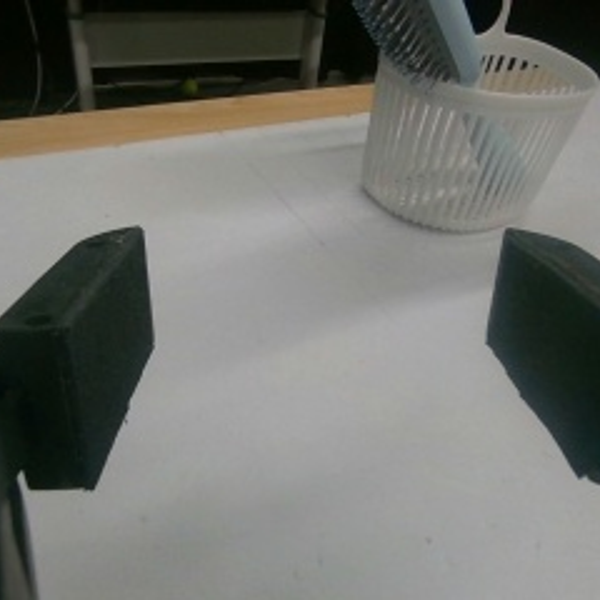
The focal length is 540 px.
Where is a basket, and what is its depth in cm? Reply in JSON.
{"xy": [473, 143], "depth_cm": 30.6}
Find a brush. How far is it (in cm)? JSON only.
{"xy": [428, 31], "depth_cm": 26.5}
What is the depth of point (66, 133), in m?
0.426
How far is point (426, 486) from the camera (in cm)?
21.6
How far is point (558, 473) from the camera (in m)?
0.229
